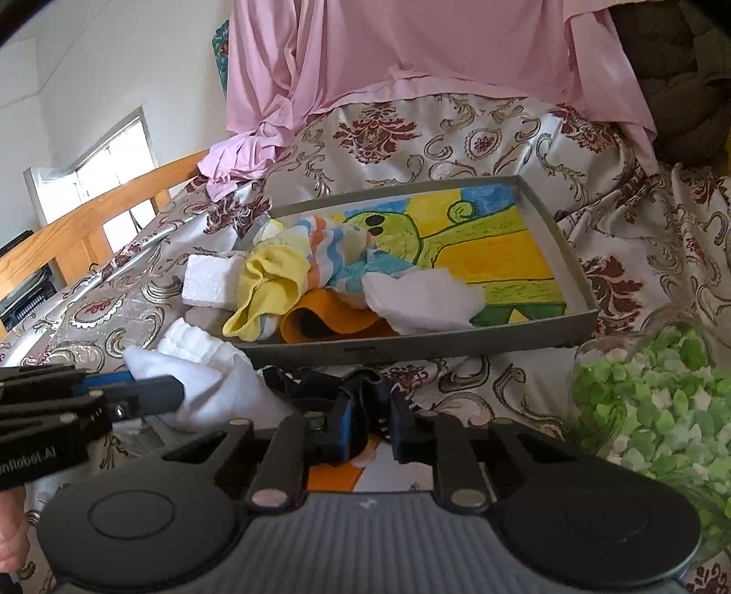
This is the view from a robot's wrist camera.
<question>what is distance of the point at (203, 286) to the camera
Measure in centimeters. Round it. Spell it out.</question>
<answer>Twenty-eight centimetres</answer>
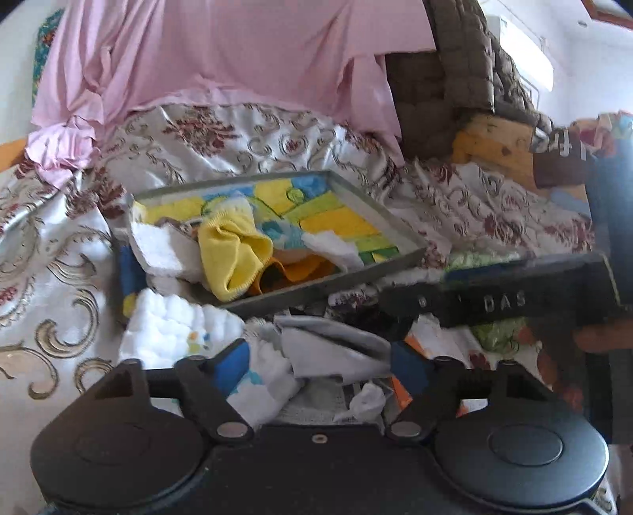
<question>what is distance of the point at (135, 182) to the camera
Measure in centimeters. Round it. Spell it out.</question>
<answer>Thirty-eight centimetres</answer>
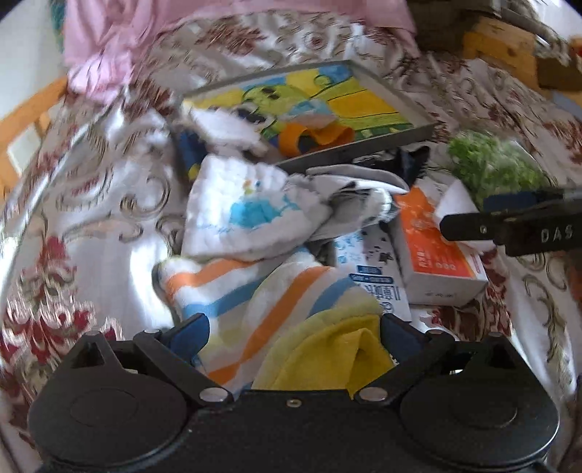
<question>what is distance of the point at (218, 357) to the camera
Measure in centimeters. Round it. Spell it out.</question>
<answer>Sixteen centimetres</answer>
